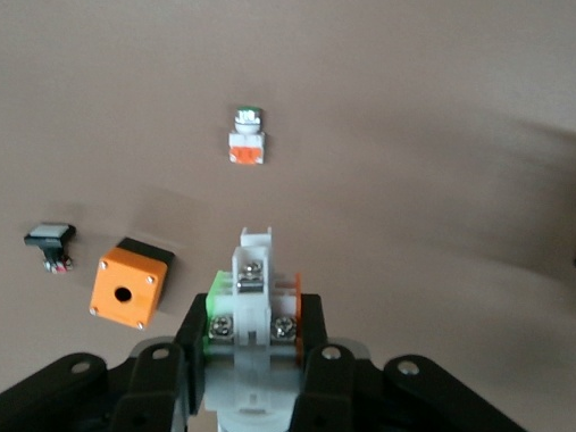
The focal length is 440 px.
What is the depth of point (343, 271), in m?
0.56
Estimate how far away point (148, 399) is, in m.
0.09
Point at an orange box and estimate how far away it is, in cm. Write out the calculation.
Pixel: (133, 271)
Endpoints: (116, 320), (142, 242)
Apparent size = √((142 − 116)² + (320 − 242)²) = 82 px
Real size ≈ 9.8 cm
Distance from the camera = focal length × real size / apparent size = 440 × 9.8 / 82 = 52.6 cm
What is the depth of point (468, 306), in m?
0.56
